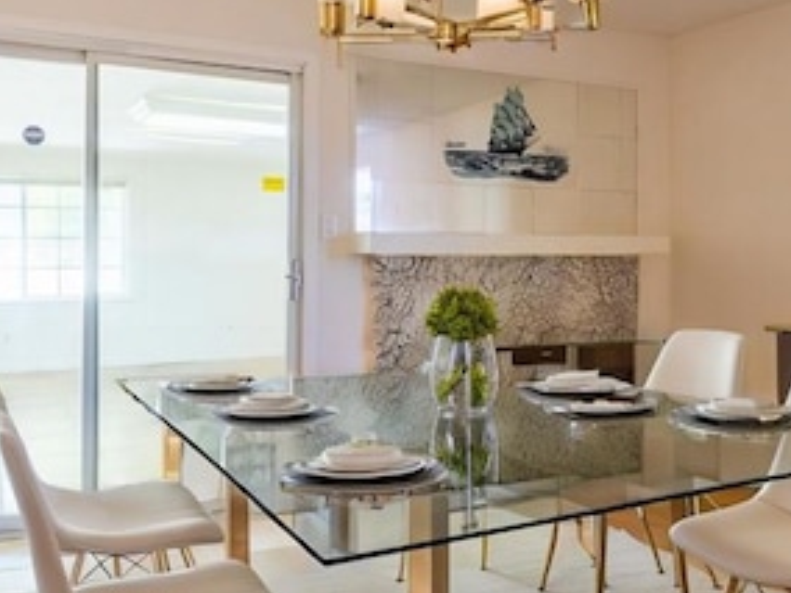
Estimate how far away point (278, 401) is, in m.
2.28
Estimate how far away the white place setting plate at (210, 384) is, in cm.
262.0
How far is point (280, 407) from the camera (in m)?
2.25
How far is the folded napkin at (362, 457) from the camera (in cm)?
165.0
